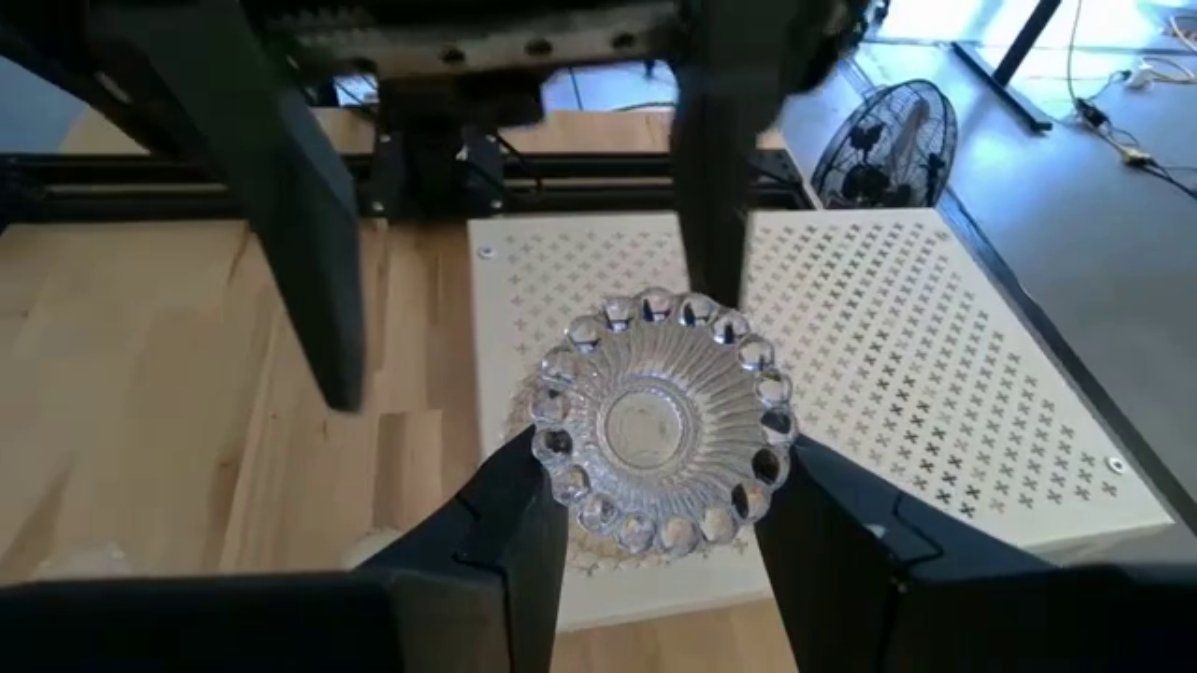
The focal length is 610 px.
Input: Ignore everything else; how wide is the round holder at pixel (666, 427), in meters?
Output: Around 0.038m across.
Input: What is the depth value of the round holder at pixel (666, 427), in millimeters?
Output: Roughly 89mm from the viewpoint.
